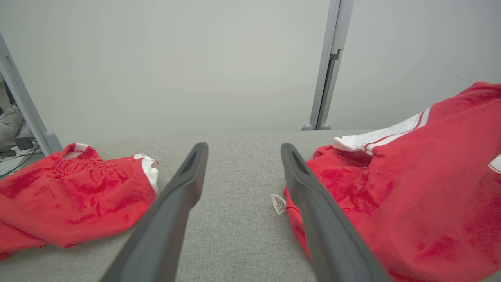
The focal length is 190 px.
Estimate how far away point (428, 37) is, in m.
0.586
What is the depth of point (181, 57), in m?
0.594
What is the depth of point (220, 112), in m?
0.695
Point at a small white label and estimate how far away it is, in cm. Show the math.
Pixel: (278, 203)
Edges: (275, 194), (283, 212)
Size in the image = √((283 − 275)² + (212 − 194)²) = 20 px
Physical size ≈ 2.3 cm
Distance = focal length × physical size / size in the image = 190 × 2.3 / 20 = 21.8 cm
